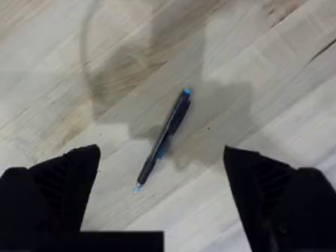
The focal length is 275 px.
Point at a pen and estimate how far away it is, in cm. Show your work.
Location: (163, 141)
Edges: (140, 187), (190, 89)
Apparent size = √((190 - 140)² + (187 - 89)²) = 110 px
Physical size ≈ 13.9 cm
Distance from the camera = focal length · physical size / apparent size = 275 · 13.9 / 110 = 34.8 cm
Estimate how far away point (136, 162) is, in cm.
34.9
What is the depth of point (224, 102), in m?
0.332
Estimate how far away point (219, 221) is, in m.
0.375
